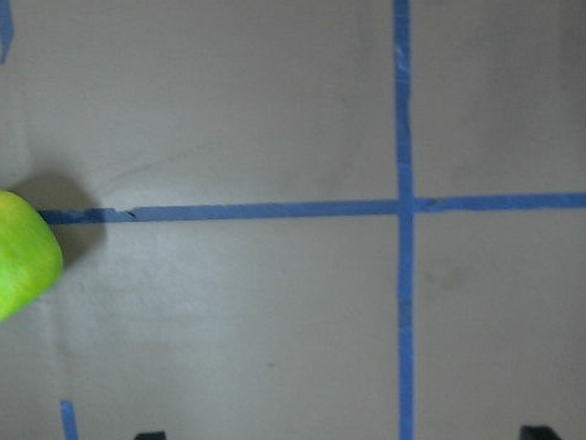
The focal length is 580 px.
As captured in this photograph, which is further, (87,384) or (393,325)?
(87,384)

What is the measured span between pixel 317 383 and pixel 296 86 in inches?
7.93

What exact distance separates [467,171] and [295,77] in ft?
0.396

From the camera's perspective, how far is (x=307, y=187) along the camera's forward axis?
367mm

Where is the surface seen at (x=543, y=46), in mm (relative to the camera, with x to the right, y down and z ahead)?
(146, -101, 337)

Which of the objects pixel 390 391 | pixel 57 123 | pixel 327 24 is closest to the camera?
pixel 327 24

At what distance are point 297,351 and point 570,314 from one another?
7.14 inches

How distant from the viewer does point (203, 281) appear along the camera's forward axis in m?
0.388

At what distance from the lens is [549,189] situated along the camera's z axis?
0.356 meters

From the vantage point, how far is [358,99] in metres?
0.352

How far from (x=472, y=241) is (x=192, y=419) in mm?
233

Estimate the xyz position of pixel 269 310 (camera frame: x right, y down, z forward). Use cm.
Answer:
(-1.6, 6.1, 38.9)

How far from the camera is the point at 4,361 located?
1.358ft

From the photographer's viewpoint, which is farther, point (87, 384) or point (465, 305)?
point (87, 384)

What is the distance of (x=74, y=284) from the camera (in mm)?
396

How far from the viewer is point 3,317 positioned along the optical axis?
0.342 m

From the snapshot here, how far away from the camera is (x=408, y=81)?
347 millimetres

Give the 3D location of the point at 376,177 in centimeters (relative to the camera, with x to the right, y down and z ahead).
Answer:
(5.2, -2.6, 36.2)

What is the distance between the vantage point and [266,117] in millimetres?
359

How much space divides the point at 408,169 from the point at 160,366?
21.8cm

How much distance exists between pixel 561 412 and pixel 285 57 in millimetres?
300

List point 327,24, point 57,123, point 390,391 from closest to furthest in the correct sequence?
point 327,24 → point 57,123 → point 390,391

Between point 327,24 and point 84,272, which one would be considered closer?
point 327,24
